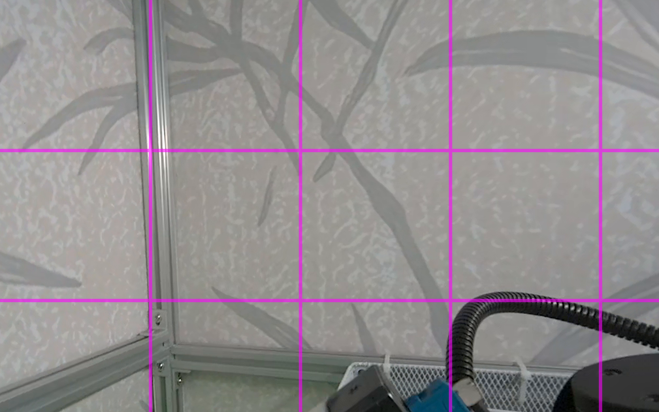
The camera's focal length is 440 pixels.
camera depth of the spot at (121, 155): 540 millimeters
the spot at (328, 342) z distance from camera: 557 millimeters
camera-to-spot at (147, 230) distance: 577 millimeters
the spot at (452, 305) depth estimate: 537 millimeters
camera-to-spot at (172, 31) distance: 612 millimeters
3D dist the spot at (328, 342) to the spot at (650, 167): 348 millimeters
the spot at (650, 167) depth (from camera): 514 millimeters
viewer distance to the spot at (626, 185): 516 millimeters
